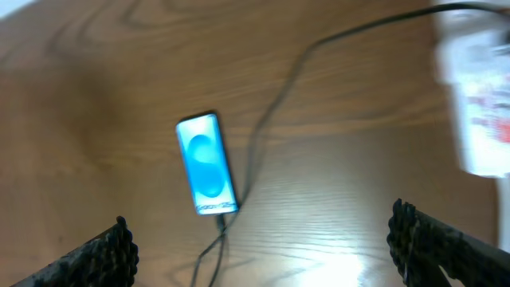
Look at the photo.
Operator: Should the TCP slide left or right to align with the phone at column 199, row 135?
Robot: left
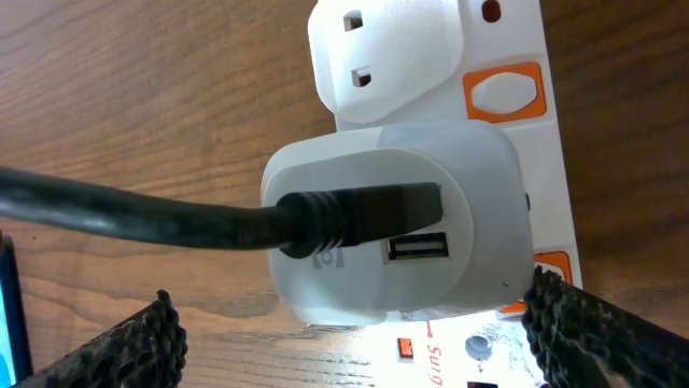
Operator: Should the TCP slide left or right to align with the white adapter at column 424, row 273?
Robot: right
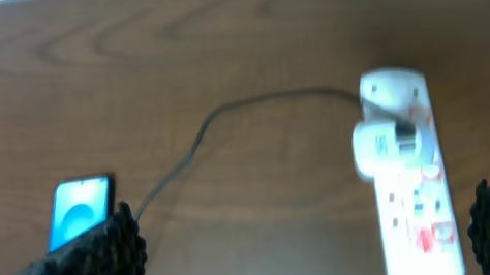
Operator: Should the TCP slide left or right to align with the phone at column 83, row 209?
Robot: left
